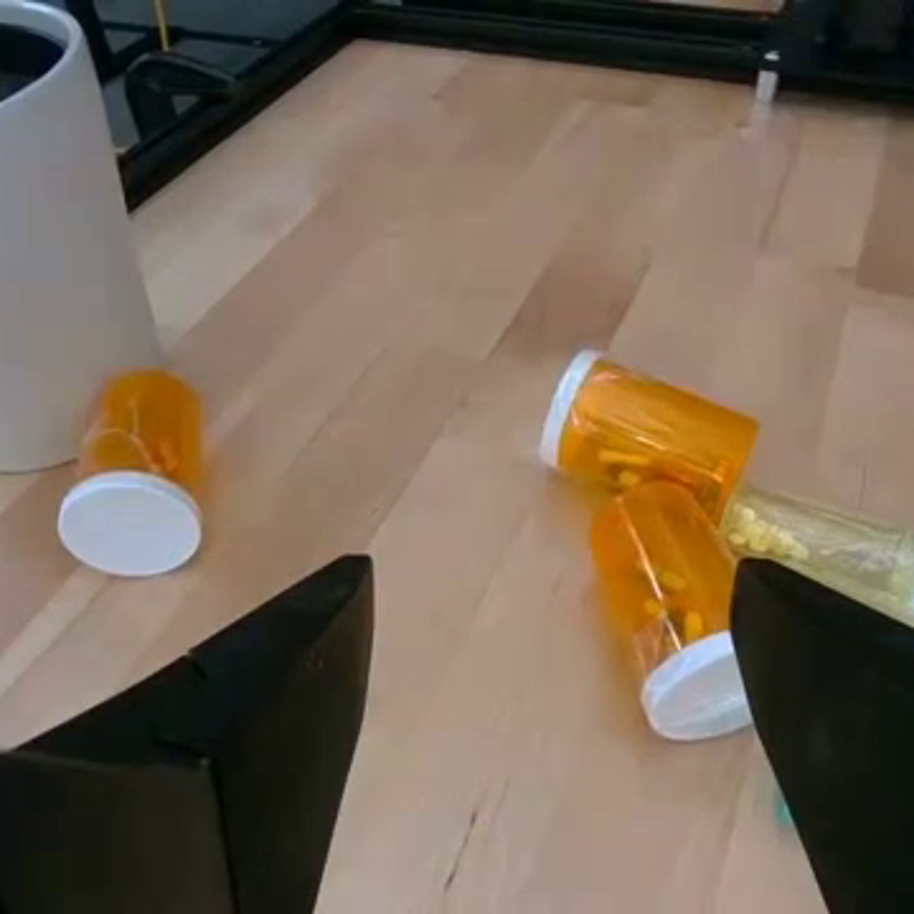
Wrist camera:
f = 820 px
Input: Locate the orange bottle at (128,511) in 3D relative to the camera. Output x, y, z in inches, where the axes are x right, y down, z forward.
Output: [-4.6, 0.6, 10.7]
